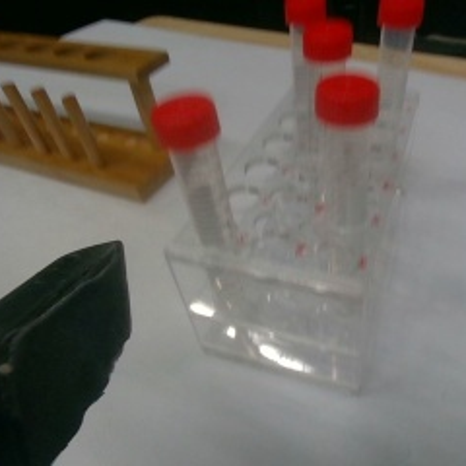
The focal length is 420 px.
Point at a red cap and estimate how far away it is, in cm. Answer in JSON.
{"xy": [183, 115], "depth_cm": 12.9}
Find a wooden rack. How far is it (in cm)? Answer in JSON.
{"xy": [103, 158], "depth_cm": 32.6}
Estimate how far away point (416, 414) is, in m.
0.183
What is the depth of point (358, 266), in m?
0.153
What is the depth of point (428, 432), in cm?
17.7
